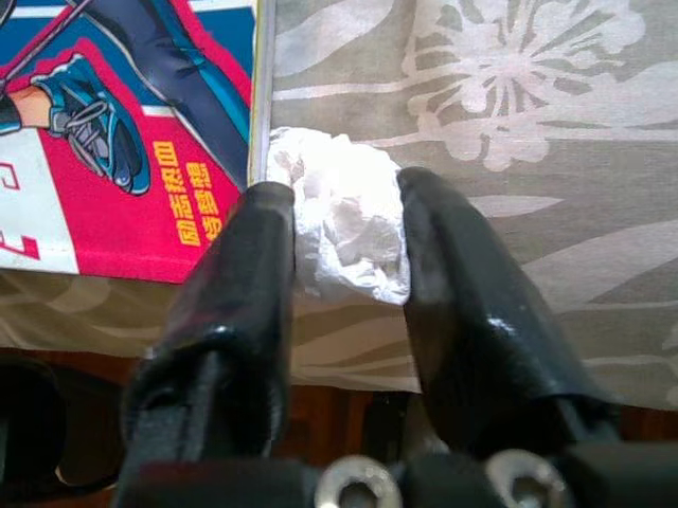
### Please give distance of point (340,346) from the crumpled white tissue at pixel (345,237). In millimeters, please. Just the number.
50

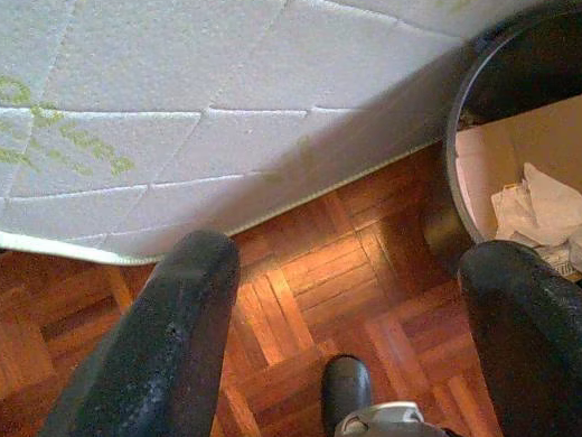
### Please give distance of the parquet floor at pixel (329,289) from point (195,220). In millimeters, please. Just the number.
229

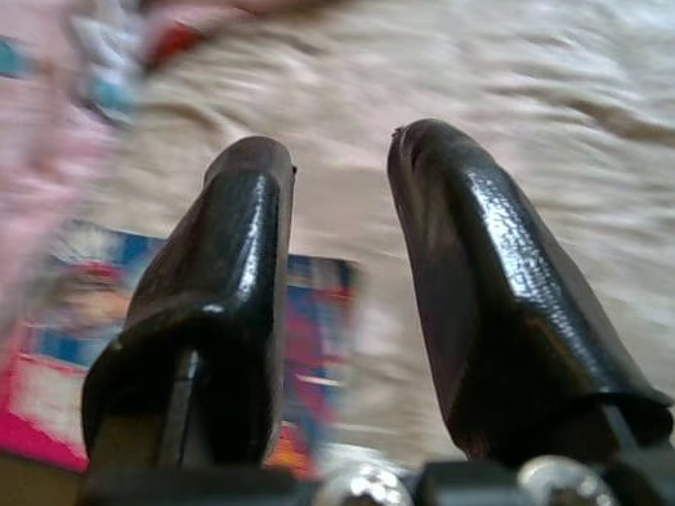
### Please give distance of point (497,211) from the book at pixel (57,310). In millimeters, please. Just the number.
334

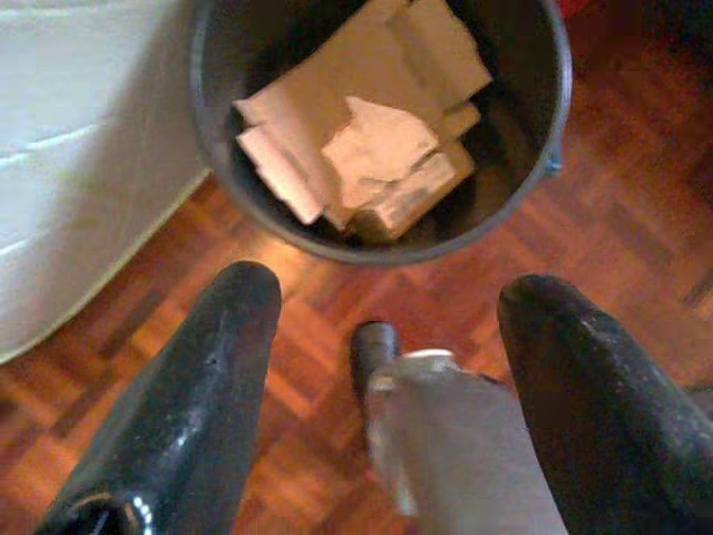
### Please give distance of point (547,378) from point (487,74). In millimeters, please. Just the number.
397

